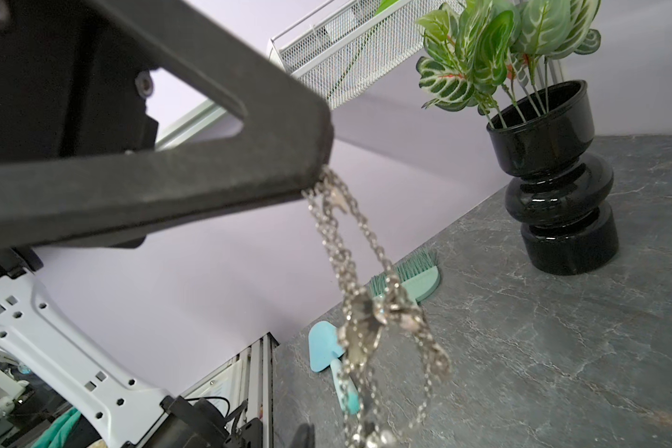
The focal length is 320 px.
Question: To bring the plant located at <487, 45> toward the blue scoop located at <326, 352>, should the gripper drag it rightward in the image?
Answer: no

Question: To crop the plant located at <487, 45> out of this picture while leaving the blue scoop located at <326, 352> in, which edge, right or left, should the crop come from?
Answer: right

